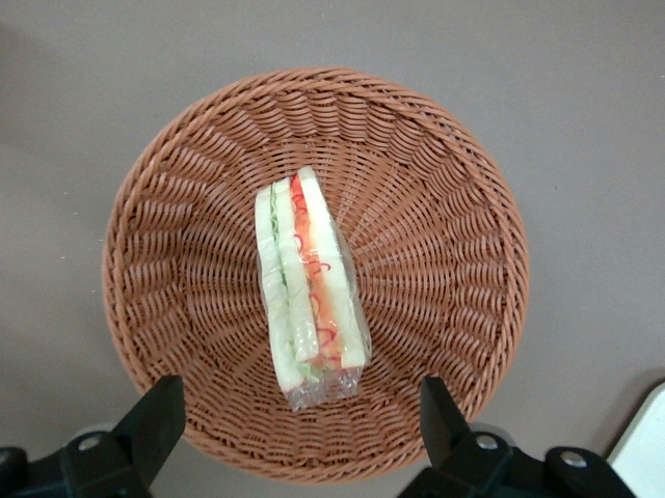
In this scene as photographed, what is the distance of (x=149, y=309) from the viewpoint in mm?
297

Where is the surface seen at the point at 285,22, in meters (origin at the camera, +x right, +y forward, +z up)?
(-0.038, 0.301, 0.174)

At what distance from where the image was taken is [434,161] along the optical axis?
0.920 feet

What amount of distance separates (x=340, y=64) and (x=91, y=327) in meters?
0.294

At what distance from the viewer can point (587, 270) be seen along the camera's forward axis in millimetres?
327

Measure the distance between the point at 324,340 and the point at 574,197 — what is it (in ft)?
0.792

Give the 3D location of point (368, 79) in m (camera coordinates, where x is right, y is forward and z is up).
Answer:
(0.021, 0.253, 0.111)

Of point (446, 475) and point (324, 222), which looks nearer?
point (446, 475)

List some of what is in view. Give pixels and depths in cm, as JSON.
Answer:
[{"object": "sandwich", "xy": [310, 285], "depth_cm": 22.2}]

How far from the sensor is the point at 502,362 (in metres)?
0.277

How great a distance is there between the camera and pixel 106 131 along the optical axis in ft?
1.025

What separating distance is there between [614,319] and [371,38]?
0.299 meters

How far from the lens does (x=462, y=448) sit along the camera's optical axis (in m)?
0.102

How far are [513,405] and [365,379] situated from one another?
13.4cm

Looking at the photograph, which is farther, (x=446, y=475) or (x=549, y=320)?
(x=549, y=320)

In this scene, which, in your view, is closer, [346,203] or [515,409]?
[346,203]

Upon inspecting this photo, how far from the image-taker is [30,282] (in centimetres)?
33.0

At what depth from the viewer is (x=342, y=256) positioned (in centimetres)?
23.1
